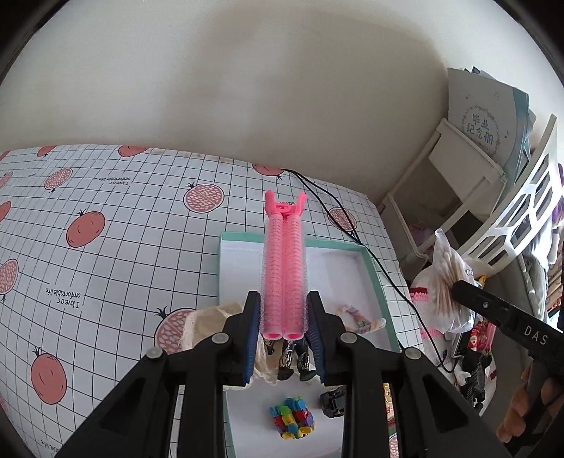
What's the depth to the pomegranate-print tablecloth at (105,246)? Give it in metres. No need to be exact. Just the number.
0.22

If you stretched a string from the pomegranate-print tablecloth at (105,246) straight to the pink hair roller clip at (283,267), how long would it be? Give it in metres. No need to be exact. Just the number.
0.25

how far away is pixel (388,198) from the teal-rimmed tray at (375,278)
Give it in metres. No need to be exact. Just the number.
0.34

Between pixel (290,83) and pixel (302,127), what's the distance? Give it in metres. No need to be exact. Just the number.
0.11

